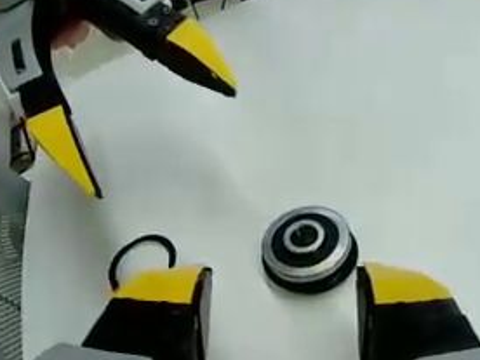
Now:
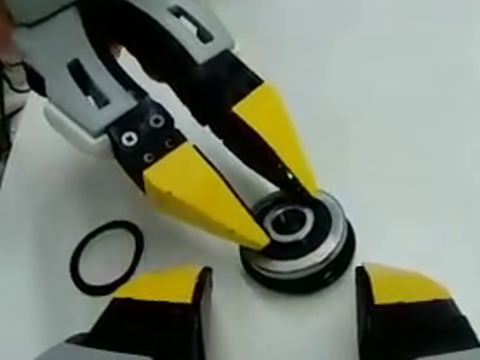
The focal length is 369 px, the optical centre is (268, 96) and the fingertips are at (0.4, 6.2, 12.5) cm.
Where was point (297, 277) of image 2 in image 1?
[307, 281]
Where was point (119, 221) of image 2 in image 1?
[152, 235]
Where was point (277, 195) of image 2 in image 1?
[294, 213]
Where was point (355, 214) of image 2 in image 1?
[355, 227]
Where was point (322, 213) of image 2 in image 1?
[331, 228]
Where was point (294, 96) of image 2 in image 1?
[301, 111]
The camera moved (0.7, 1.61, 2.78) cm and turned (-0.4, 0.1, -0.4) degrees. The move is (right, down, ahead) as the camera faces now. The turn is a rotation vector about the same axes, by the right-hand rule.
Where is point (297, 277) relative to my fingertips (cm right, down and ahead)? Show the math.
Same point in image 1: (307, 281)
Lens distortion: too large to triangulate
Depth by eye ≈ 11.9 cm
Right of the camera ≈ 1.0 cm
Down from the camera ≈ 6.4 cm
From the fingertips = (right, down, depth) - fingertips = (1.0, 6.4, 11.9) - (0.4, 6.2, 12.5) = (0.6, 0.2, -0.6) cm
Between the fingers? yes
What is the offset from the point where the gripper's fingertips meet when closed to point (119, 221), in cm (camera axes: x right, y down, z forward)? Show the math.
Same point in image 1: (152, 235)
Lens distortion: too large to triangulate
Depth by eye ≈ 18.0 cm
Right of the camera ≈ -8.1 cm
Down from the camera ≈ 6.8 cm
From the fingertips = (right, down, depth) - fingertips = (-8.1, 6.8, 18.0) - (0.4, 6.2, 12.5) = (-8.5, 0.6, 5.5) cm
Between the fingers? no
